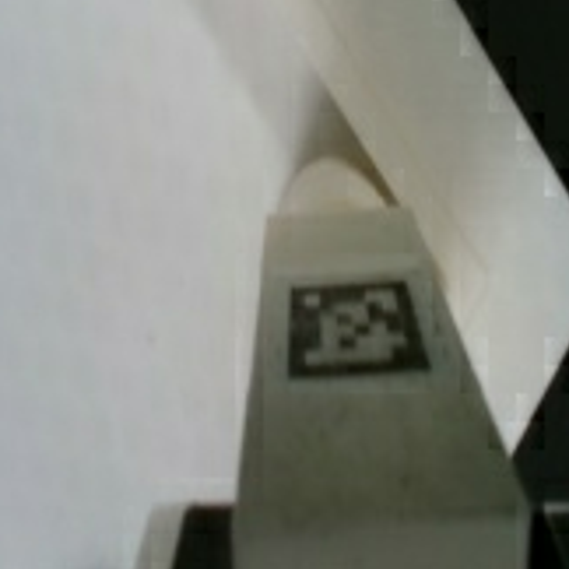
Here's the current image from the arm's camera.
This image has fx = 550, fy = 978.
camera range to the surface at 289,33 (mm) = 145
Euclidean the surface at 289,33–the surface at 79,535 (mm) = 98
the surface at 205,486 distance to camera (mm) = 159
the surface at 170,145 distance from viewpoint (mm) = 149
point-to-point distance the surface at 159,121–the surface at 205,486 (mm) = 58
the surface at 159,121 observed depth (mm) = 148
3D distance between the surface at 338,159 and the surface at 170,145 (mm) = 45
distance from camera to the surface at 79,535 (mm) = 162
